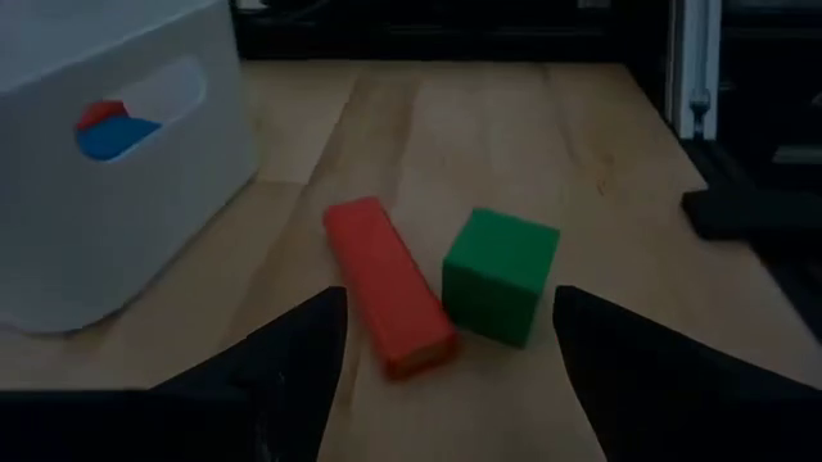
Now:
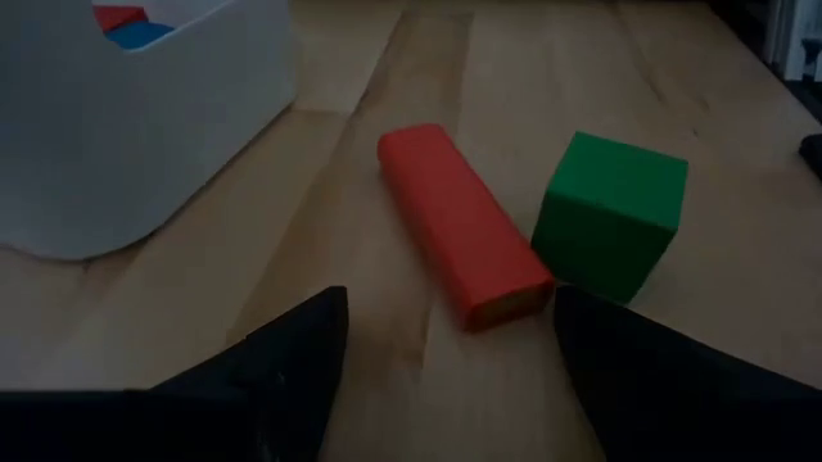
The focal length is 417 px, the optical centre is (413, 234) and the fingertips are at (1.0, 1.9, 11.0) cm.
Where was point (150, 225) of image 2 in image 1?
[123, 298]
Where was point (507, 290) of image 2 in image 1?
[418, 347]
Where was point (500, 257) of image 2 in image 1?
[414, 317]
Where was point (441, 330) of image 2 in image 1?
[369, 381]
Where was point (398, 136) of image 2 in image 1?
[340, 209]
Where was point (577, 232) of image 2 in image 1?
[472, 293]
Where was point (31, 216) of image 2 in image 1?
[24, 300]
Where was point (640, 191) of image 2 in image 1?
[518, 260]
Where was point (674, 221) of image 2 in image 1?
[540, 284]
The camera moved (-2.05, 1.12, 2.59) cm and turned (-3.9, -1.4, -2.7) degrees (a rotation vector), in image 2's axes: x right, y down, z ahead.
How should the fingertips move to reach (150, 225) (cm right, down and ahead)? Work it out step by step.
In image 1: (123, 298)
Lens distortion: small
With the camera's turn undone = (123, 298) rotated by (3.9, 1.4, 2.7) degrees = (138, 255)
Disparity in y = 255 − 225 = 30 px
Pixels from centre = 255 − 234 = 21 px
Depth = (focal length × move down − pixels from centre × move ahead) ÷ disparity = (417 × 1.12 − 21 × 2.59) ÷ 30 = (467.04 − 54.39) ÷ 30 = 412.65 ÷ 30 = 13.8 cm
Right of the camera = (x − centre x) × depth ÷ focal length = (150 − 413) × 13.8 ÷ 417 = -8.7 cm
Down from the camera = (y − centre y) × depth ÷ focal length = (225 − 234) × 13.8 ÷ 417 = -0.3 cm
Offset = (right, down, depth) − fingertips = (-8.7, -0.3, 13.8) − (1.0, 1.9, 11.0) = (-9.7, -2.2, 2.8) cm
Between the fingers? no
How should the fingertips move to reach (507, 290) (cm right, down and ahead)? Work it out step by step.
In image 1: (418, 347)
Lens distortion: small
With the camera's turn undone = (418, 347) rotated by (3.9, 1.4, 2.7) degrees = (423, 317)
Disparity in x = 423 − 507 = -84 px
Pixels from centre = 423 − 413 = 10 px
Depth = (focal length × move right − pixels from centre × move ahead) ÷ disparity = (417 × (-2.05) − 10 × 2.59) ÷ (-84) = (-854.85 − 25.9) ÷ (-84) = -880.75 ÷ (-84) = 10.5 cm
Right of the camera = (x − centre x) × depth ÷ focal length = (507 − 413) × 10.5 ÷ 417 = 2.4 cm
Down from the camera = (y − centre y) × depth ÷ focal length = (290 − 234) × 10.5 ÷ 417 = 1.4 cm
Offset = (right, down, depth) − fingertips = (2.4, 1.4, 10.5) − (1.0, 1.9, 11.0) = (1.4, -0.5, -0.5) cm
Between the fingers? yes
